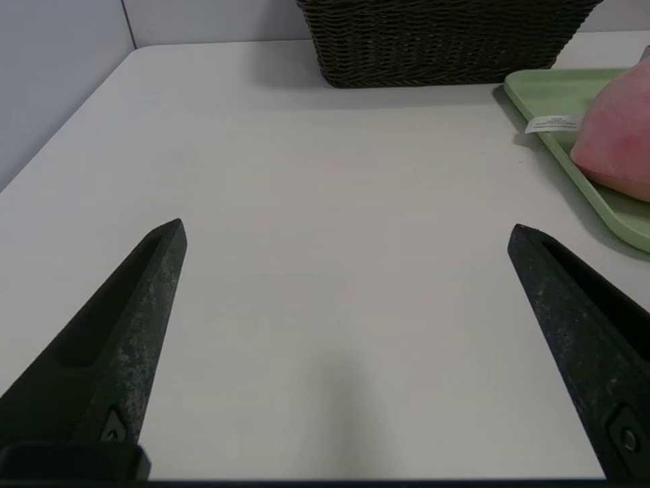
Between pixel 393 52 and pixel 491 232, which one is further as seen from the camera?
pixel 393 52

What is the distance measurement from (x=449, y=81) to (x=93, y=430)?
457 mm

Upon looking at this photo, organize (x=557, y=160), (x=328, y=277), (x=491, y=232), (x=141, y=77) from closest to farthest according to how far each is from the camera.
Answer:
(x=328, y=277)
(x=491, y=232)
(x=557, y=160)
(x=141, y=77)

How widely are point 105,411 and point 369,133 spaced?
33.7 cm

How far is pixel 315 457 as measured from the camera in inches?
6.86

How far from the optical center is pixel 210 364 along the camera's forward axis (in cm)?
20.7

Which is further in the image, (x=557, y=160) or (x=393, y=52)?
(x=393, y=52)

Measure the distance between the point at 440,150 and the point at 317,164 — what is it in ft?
0.327

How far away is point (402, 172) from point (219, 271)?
0.516 feet

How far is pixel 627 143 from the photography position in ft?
0.885

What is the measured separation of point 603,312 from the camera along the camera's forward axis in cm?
9.2

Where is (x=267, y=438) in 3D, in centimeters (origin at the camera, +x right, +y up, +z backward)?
(-2.4, -8.1, -18.1)

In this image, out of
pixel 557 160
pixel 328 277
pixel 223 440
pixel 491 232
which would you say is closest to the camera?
pixel 223 440

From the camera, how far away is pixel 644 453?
74mm

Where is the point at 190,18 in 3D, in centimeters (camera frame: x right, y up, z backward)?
(-17.5, 29.2, -56.0)

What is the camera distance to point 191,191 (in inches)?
12.49

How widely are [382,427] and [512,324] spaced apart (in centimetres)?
8.8

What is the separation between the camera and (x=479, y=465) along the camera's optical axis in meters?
0.171

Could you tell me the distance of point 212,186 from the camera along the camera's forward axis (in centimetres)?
32.1

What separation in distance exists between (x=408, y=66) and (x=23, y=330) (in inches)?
15.18

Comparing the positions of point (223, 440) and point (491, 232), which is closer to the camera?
point (223, 440)

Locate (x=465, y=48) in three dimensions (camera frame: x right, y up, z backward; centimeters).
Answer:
(13.3, 18.6, -41.8)

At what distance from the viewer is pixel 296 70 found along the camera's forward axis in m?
0.494
